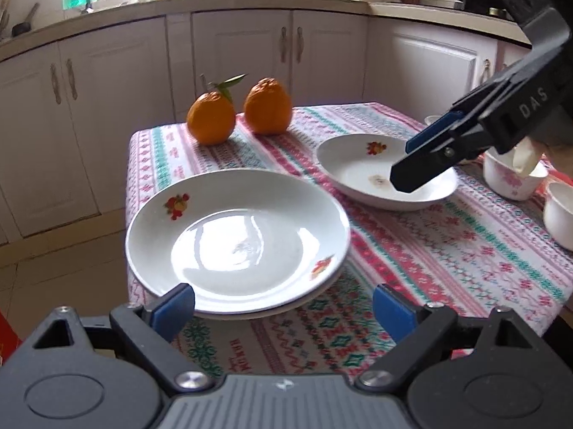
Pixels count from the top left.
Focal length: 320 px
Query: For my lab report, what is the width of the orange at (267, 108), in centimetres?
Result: 7.7 centimetres
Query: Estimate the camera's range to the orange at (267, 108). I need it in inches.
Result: 18.6 inches
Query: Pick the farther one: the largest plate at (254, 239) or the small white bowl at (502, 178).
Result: the small white bowl
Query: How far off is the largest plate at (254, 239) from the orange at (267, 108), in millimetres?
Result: 269 millimetres
